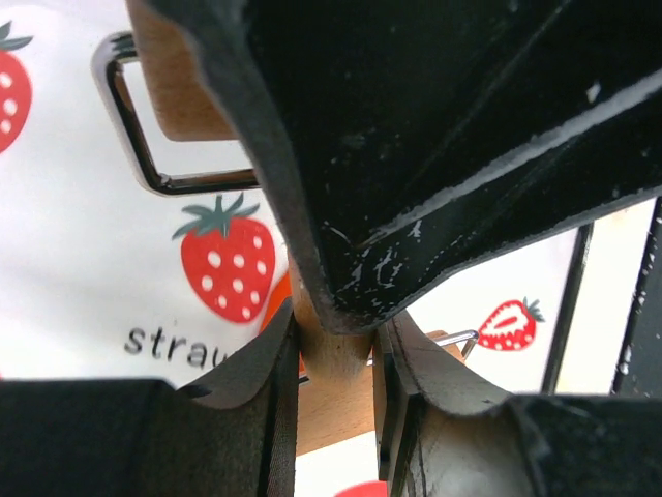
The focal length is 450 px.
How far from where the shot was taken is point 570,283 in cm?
27.4

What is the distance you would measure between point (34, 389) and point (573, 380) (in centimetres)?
30.7

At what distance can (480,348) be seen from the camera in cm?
25.9

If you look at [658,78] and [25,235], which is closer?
[658,78]

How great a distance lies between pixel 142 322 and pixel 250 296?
5.3cm

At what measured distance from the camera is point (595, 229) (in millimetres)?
280

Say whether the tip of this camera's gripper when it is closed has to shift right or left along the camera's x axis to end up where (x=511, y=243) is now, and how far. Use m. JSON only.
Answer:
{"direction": "right", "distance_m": 0.025}

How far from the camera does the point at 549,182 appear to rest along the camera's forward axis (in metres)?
0.065

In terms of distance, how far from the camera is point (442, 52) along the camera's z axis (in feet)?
0.145

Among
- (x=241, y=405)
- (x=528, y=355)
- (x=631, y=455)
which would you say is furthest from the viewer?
(x=528, y=355)

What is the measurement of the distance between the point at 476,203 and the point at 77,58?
222 mm

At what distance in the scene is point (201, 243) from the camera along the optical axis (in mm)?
226

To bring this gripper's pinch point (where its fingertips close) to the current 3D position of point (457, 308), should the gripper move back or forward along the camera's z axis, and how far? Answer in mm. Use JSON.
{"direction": "forward", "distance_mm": 107}

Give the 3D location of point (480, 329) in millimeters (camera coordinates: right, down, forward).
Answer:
(88, 48, 259)

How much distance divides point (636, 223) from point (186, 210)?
282mm

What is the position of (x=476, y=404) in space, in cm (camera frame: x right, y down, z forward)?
(2.3, 2.4, 6.9)

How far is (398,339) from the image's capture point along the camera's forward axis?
10.8cm

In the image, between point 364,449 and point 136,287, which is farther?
point 364,449

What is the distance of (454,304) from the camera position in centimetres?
25.6

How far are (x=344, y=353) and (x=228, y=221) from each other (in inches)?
5.08

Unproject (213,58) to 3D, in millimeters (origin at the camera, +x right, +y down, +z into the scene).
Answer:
(-10, -17, 39)

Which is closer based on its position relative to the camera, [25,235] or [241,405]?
[241,405]

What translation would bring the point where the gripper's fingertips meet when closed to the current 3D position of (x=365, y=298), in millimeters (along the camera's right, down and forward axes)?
(2, -10, -70)

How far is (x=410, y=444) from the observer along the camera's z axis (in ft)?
0.253

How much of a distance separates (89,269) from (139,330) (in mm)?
37

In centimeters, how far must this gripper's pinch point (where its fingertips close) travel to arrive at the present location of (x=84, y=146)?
15.4

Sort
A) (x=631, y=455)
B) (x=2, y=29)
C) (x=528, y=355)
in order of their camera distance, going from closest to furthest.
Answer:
1. (x=631, y=455)
2. (x=2, y=29)
3. (x=528, y=355)
